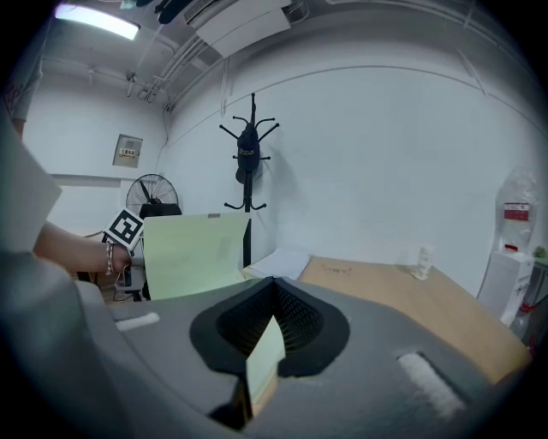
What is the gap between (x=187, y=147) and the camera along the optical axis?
1.40m

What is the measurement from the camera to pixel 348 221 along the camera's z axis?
2.179ft

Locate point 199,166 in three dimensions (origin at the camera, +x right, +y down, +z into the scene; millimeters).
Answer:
(-828, -538, 1260)

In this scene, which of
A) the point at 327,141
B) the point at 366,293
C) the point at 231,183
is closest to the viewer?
the point at 366,293

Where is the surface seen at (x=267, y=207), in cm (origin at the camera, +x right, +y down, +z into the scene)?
(-4.7, -5.4, 89.4)

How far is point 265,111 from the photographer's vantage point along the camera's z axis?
87.3 cm

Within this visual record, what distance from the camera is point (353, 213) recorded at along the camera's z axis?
65.0 centimetres

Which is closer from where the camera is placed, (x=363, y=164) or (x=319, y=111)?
(x=363, y=164)

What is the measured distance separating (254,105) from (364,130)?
0.68 meters

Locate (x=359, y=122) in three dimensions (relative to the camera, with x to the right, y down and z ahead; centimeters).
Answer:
(50.7, -55.8, 59.0)

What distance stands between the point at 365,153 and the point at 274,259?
771 mm

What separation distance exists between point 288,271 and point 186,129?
2198mm

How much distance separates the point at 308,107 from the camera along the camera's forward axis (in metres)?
0.72

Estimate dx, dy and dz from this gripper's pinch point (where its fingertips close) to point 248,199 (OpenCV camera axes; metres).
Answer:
(-0.142, -0.148, 0.635)

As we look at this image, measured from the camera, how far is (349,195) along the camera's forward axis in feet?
2.15

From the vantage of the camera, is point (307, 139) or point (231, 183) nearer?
point (307, 139)

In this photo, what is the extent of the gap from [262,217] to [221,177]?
562 mm

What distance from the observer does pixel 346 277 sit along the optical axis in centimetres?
48.4

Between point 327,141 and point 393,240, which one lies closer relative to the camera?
point 393,240

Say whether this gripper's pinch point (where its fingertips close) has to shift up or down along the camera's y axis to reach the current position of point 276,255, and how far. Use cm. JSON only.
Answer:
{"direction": "down", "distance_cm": 17.2}

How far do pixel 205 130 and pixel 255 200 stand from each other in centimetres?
111.8

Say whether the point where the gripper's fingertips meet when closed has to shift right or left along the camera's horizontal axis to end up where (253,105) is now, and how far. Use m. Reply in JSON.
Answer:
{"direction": "left", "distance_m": 0.123}

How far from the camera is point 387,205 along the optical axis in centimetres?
56.1

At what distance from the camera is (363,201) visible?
2.039ft

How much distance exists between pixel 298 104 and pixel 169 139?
2.35 meters

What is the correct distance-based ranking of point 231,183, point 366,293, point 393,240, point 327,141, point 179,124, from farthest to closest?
point 179,124
point 231,183
point 327,141
point 393,240
point 366,293

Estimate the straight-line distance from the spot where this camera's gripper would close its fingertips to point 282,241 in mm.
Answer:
754
